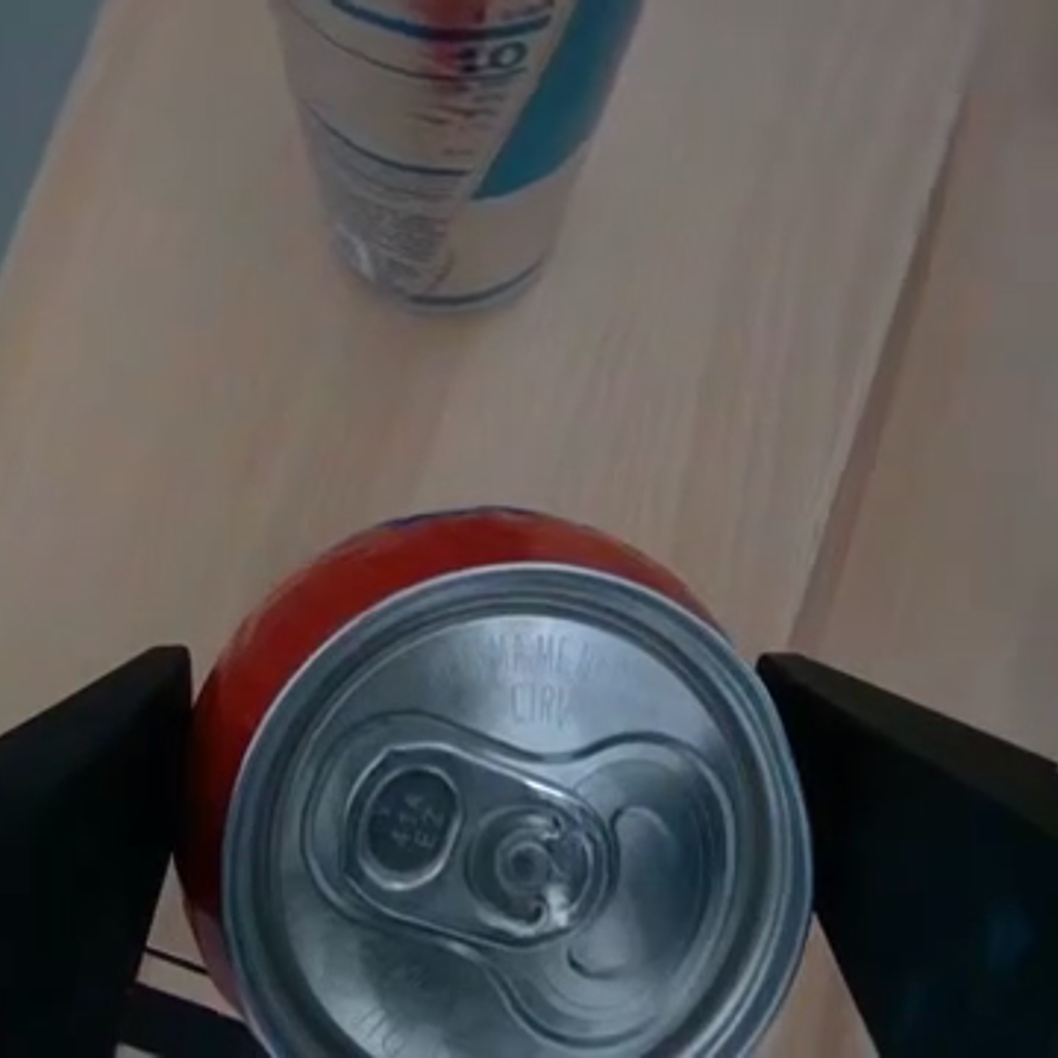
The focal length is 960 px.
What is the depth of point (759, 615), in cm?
20.6
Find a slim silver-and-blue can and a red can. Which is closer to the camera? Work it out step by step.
Slim silver-and-blue can: pixel (454, 89), depth ≈ 11.6 cm
Red can: pixel (480, 680), depth ≈ 8.8 cm
Compare the depths: 8.8 < 11.6
Closer to the camera: red can
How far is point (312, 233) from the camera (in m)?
0.215
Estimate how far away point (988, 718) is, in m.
0.347
